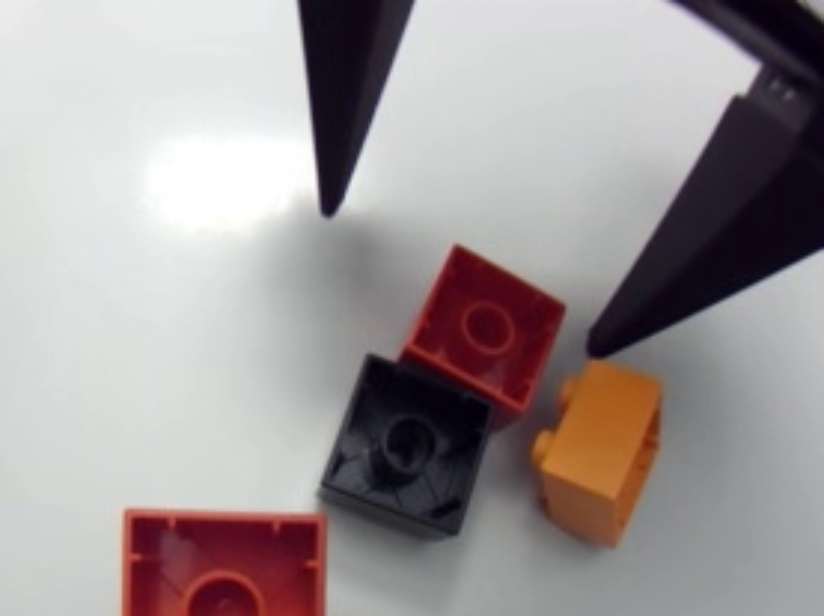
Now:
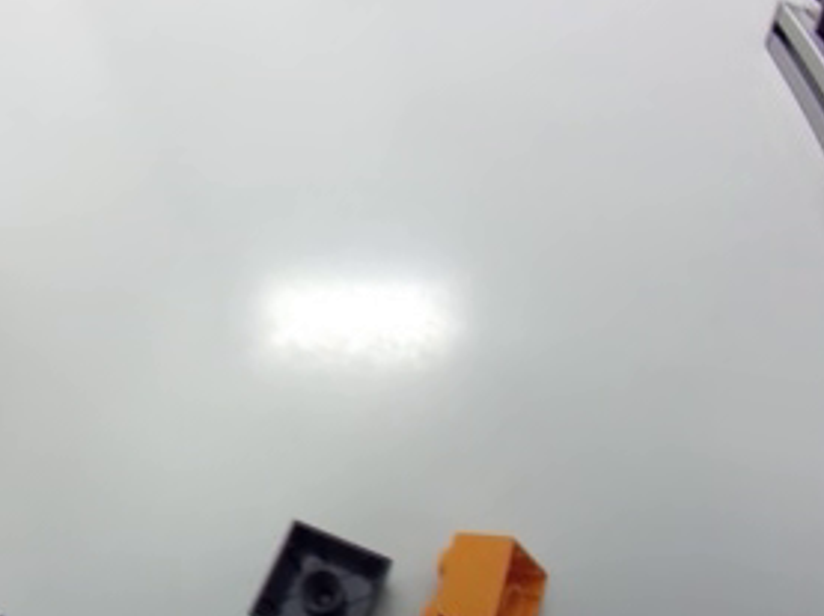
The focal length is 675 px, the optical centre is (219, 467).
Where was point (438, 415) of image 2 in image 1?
[494, 236]
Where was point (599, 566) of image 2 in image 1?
[681, 415]
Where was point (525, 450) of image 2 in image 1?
[592, 282]
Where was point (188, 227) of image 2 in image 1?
[159, 27]
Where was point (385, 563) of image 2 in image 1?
[482, 405]
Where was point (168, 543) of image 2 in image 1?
[173, 396]
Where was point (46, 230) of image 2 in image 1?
out of view
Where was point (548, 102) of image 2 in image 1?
out of view
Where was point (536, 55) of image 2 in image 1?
out of view
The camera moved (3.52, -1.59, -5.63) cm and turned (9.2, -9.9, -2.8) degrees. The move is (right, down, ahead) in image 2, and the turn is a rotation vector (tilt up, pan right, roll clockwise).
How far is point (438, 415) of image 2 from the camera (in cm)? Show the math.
Match in image 1: (494, 236)
Lens distortion: too large to triangulate
Depth: about 22.0 cm
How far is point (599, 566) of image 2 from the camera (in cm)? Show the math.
Match in image 1: (681, 415)
Lens distortion: too large to triangulate
Depth: about 19.0 cm
